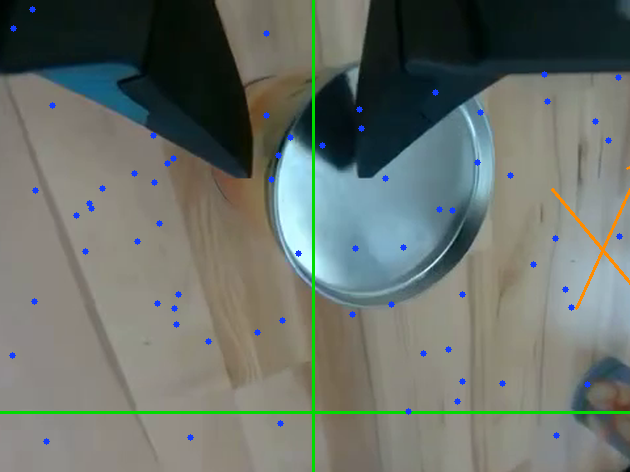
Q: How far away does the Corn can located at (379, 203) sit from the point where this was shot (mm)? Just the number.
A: 104
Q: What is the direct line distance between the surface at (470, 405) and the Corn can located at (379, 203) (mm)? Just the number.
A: 244
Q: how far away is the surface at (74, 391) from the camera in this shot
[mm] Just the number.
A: 187
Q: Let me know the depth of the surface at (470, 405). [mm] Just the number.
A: 290
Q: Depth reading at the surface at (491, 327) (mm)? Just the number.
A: 277
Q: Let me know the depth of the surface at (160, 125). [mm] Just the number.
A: 77
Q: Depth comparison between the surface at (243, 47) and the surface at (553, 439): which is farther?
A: surface at (553, 439)
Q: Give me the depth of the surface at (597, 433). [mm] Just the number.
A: 335
